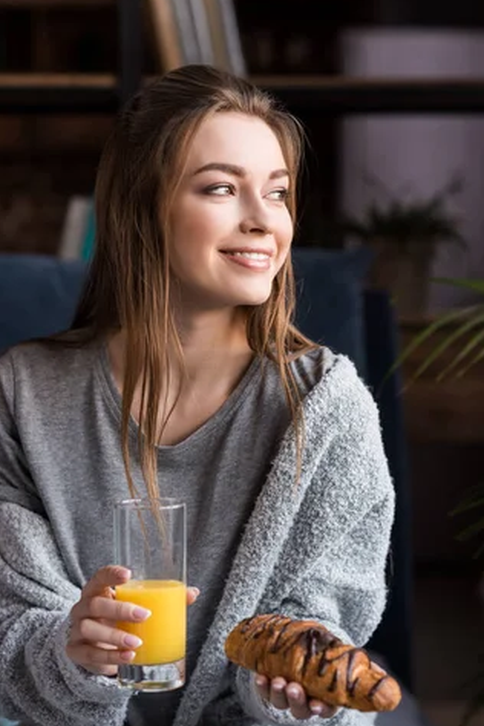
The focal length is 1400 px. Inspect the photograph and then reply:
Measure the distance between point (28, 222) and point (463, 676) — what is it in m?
2.82

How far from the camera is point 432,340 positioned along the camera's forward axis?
2.64 meters

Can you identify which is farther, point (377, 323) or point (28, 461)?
point (377, 323)

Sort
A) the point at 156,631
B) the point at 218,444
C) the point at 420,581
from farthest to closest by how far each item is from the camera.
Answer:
the point at 420,581 > the point at 218,444 > the point at 156,631

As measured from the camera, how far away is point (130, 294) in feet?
4.42

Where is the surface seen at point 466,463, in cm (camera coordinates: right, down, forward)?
(80, 36, 498)

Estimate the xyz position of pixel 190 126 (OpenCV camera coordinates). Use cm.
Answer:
(-5, -22, 131)

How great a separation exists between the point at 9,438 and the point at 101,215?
24 cm

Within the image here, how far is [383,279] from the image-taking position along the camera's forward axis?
9.52ft

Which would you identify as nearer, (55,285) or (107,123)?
(55,285)

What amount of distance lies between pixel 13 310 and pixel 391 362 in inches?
22.3

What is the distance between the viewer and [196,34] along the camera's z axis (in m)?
2.78

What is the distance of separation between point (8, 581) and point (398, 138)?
396 centimetres

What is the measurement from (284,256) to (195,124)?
151 millimetres

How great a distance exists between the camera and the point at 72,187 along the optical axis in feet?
18.5

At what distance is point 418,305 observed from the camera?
288cm

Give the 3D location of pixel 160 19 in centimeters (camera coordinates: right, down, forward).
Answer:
(-16, -68, 275)

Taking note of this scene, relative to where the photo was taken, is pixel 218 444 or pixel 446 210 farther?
pixel 446 210

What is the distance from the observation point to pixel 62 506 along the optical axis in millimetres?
1382

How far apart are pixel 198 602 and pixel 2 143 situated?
428 centimetres

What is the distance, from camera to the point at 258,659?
114 cm

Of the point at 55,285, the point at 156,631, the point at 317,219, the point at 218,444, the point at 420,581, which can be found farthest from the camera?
the point at 420,581

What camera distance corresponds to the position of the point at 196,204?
130 centimetres
